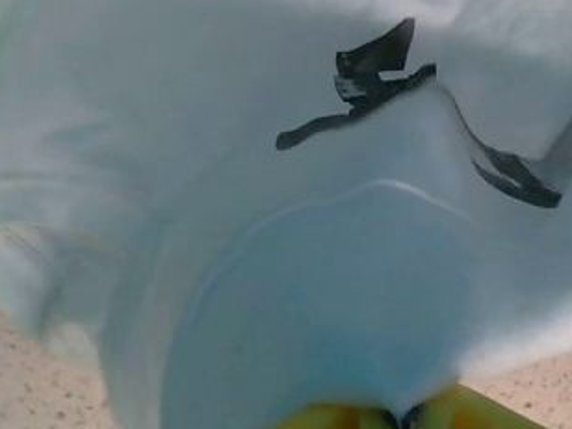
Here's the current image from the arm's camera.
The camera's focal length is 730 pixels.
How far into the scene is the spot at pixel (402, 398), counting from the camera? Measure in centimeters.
Around 8.4 centimeters.

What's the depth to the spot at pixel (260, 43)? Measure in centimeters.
I'd estimate 41.3 centimeters.

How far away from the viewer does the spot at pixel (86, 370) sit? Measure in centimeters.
35.9 centimeters, roughly.

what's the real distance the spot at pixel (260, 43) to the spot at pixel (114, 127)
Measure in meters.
I get 0.094 meters.

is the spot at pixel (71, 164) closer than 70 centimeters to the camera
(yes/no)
Yes.

